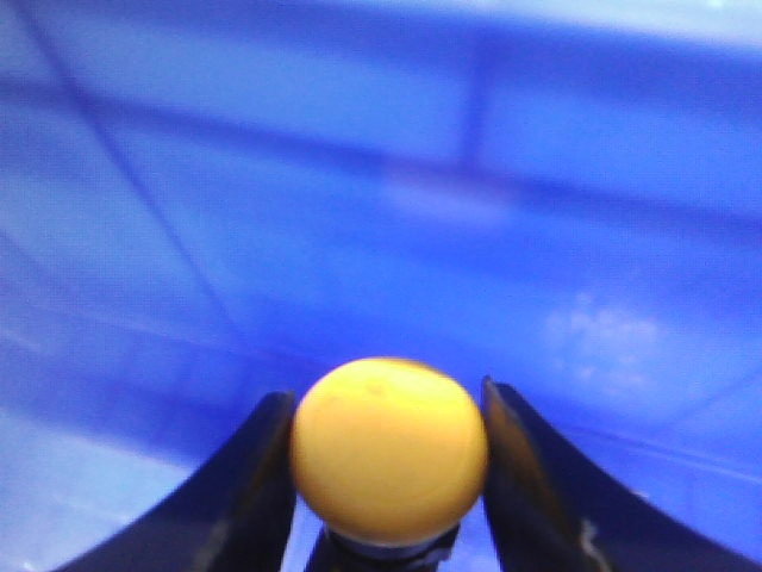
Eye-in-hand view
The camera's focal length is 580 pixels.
A gripper closing on the yellow button at (391, 448) needs an opening of about 0.031 m.
